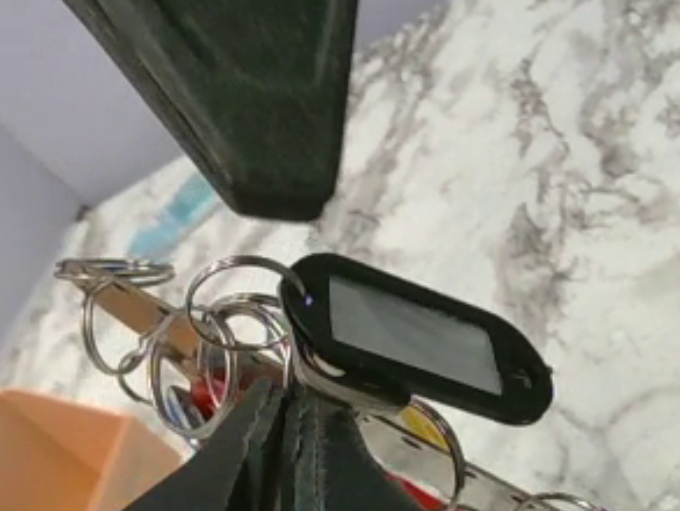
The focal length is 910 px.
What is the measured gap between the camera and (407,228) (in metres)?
0.520

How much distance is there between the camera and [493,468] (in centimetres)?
35.6

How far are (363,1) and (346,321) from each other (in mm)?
664

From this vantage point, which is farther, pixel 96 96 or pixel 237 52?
pixel 96 96

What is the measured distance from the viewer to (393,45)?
0.717 metres

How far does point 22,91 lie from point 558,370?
2.241 feet

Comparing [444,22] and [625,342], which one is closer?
[625,342]

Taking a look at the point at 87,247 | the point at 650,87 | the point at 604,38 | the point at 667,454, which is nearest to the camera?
the point at 667,454

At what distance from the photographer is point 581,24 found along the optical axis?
0.557 m

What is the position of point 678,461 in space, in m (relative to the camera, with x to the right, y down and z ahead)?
(0.116, 0.070, 0.308)

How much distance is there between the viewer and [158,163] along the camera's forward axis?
92.4 cm

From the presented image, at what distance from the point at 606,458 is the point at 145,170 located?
2.279 ft

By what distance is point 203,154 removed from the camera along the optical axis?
0.114 metres

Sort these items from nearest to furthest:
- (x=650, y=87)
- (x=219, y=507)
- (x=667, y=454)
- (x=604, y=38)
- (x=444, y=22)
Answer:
(x=219, y=507) < (x=667, y=454) < (x=650, y=87) < (x=604, y=38) < (x=444, y=22)

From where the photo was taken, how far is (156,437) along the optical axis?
0.493 m

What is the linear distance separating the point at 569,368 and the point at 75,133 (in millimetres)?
672

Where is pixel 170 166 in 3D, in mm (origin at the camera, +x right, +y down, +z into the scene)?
(-158, -83, 851)

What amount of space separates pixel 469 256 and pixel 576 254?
0.211 ft

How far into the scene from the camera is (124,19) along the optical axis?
11.0 cm

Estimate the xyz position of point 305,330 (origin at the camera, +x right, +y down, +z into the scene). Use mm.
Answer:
(-5, 11, 135)

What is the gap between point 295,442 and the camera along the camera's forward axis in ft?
0.365

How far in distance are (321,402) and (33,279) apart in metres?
0.809

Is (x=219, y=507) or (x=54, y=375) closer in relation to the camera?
(x=219, y=507)
